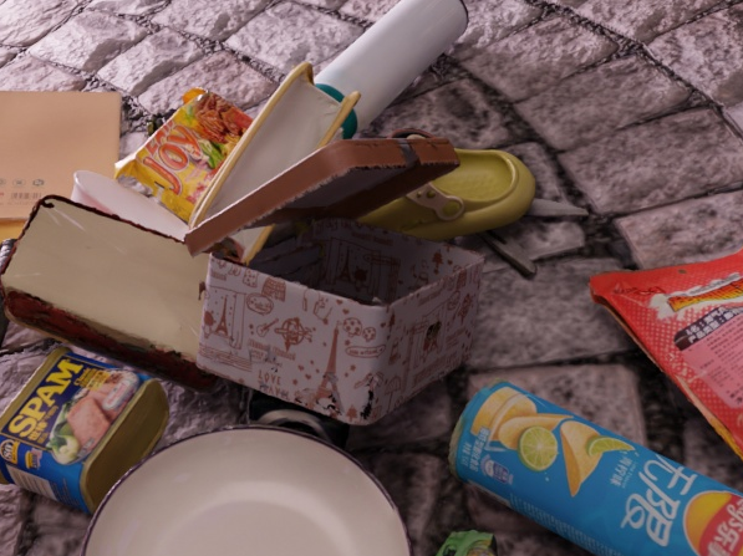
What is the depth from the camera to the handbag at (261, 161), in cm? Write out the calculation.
Edge pixels: (310, 63), (185, 242)
True size across the view ≈ 17.4 cm
Size in the image = √((310 − 185)² + (242 − 63)²) = 218 px
Focal length ≈ 1140 px
Depth = focal length × true size / size in the image = 1140 × 17.4 / 218 = 91.0 cm
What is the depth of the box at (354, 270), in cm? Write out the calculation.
Edge pixels: (192, 255), (474, 255)
True size across the view ≈ 18.5 cm
Size in the image = 474 − 192 = 282 px
Depth = focal length × true size / size in the image = 1140 × 18.5 / 282 = 74.8 cm
